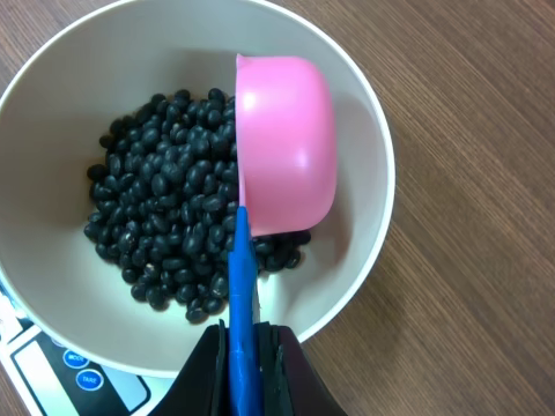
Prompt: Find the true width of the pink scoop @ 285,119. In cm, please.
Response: about 3.4 cm

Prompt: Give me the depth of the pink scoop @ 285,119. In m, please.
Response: about 0.125 m

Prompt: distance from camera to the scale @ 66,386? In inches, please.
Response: about 8.1 in

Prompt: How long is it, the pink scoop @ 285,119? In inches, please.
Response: about 2.6 in

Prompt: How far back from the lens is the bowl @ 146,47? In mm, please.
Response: about 191 mm

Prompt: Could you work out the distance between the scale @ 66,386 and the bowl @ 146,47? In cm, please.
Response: about 18.7 cm

